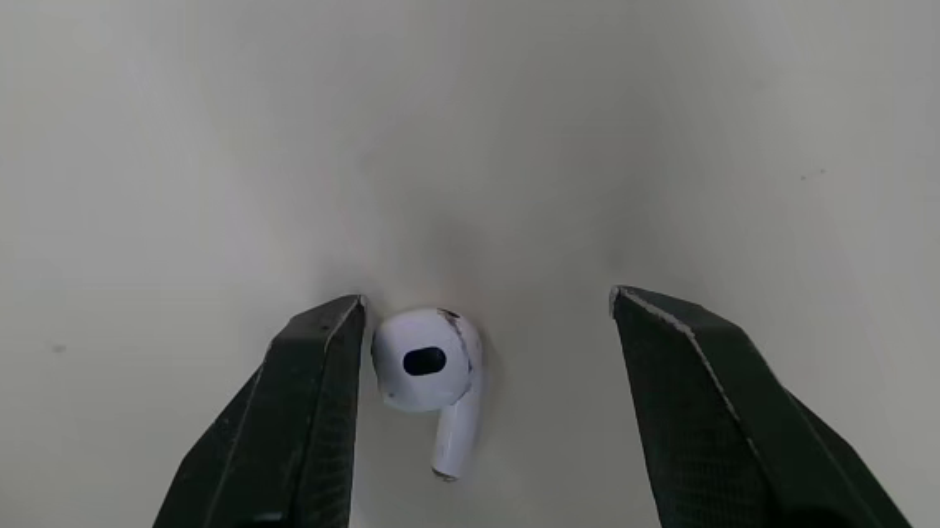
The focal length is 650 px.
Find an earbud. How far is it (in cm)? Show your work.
Location: (427, 355)
Edges: (383, 394), (480, 394)
Apparent size = 480 − 383 = 97 px
Real size ≈ 1.6 cm
Depth = focal length × real size / apparent size = 650 × 1.6 / 97 = 10.7 cm
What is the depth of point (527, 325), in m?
0.107
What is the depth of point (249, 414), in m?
0.068
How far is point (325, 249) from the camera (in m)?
0.102
